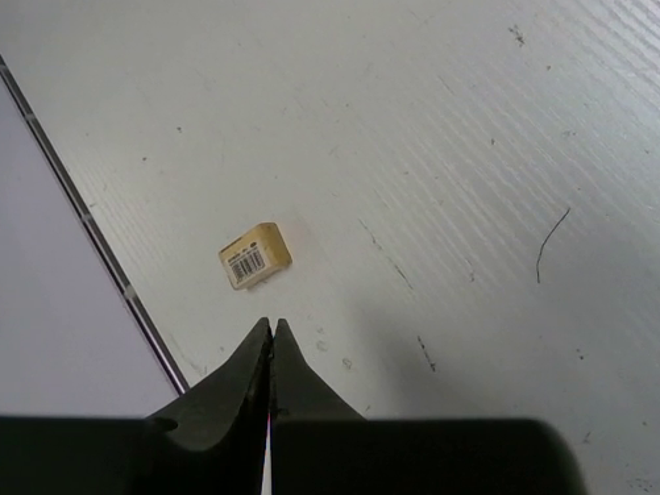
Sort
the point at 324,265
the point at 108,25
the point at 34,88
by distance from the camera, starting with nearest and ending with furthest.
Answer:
1. the point at 324,265
2. the point at 108,25
3. the point at 34,88

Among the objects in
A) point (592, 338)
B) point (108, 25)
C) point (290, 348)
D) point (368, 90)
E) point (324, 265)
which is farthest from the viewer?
point (108, 25)

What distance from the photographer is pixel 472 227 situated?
204mm

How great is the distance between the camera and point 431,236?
0.213m

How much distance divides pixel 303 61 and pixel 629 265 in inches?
6.10

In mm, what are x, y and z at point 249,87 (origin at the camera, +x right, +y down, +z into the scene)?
(-40, -78, 255)

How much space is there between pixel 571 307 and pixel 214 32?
20.9cm

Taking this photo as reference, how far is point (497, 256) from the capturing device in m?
0.200

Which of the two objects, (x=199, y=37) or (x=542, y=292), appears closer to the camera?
(x=542, y=292)

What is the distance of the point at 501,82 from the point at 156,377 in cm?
25.5

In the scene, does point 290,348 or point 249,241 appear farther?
point 249,241

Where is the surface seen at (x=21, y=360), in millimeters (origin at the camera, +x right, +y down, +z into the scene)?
(-262, 96, 415)

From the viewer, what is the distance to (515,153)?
193 mm

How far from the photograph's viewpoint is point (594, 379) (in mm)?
186

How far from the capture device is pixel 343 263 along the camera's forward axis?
237 millimetres

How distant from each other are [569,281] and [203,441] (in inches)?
6.27

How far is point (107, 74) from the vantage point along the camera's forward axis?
313 millimetres

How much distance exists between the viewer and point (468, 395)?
211 millimetres

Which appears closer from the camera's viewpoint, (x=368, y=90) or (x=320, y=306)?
(x=368, y=90)

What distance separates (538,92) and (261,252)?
133 millimetres

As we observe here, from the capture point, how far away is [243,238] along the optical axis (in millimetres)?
252

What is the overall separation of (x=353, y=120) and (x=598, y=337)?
12.7cm

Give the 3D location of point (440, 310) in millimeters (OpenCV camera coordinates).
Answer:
(45, 26, 214)
